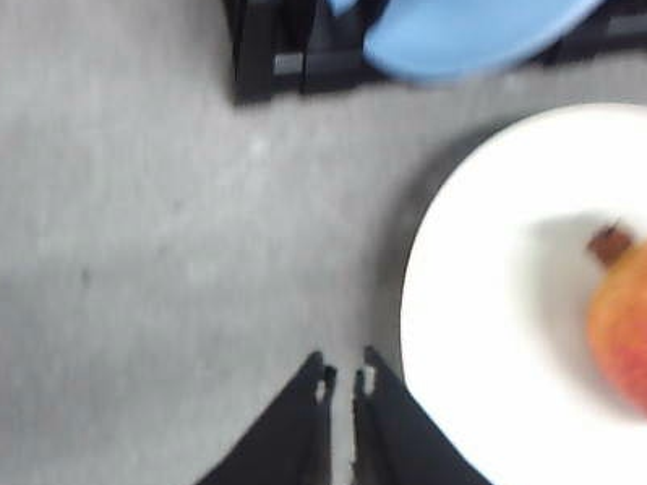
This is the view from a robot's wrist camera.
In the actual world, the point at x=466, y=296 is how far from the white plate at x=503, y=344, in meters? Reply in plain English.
~0.024 meters
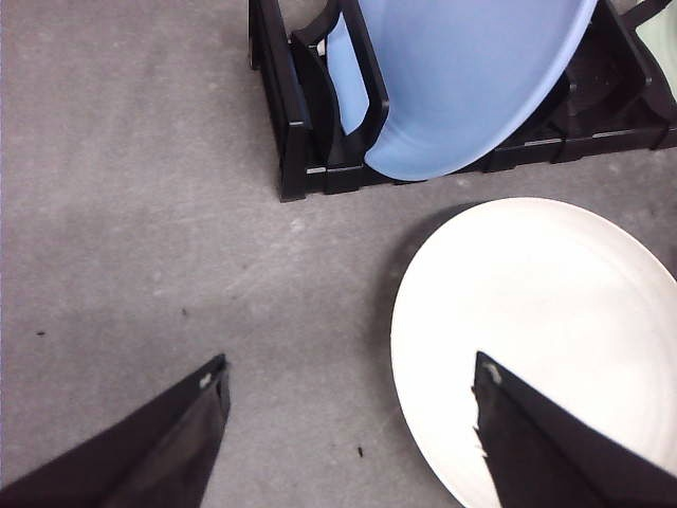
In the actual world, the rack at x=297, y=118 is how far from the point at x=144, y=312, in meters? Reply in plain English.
~0.139 meters
